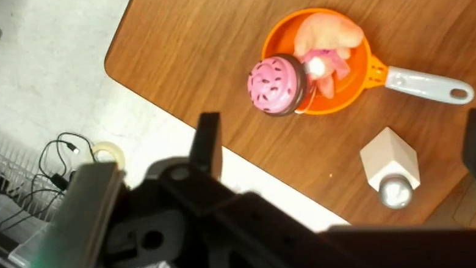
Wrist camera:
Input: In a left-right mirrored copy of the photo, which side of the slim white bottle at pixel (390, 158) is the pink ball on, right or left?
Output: Right
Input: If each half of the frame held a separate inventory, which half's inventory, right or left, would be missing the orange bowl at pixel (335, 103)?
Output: Left
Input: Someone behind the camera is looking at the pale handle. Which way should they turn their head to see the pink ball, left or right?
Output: Left
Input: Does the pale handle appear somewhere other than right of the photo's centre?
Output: No
